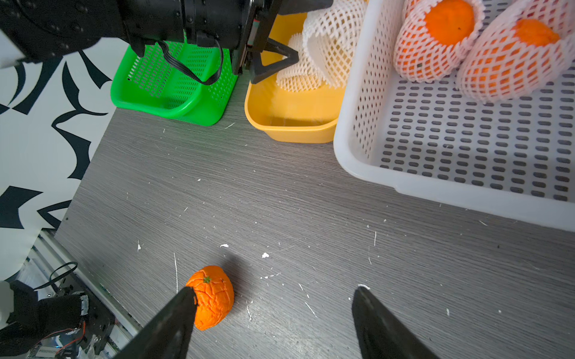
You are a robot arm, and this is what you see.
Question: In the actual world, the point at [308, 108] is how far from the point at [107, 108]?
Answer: ~0.651 metres

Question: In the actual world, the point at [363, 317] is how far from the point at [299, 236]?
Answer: ~0.208 metres

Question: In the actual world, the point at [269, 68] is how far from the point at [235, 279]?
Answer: ~0.291 metres

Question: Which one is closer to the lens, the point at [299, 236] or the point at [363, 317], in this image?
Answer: the point at [363, 317]

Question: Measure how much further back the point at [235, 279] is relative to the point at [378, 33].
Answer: ~0.089 metres

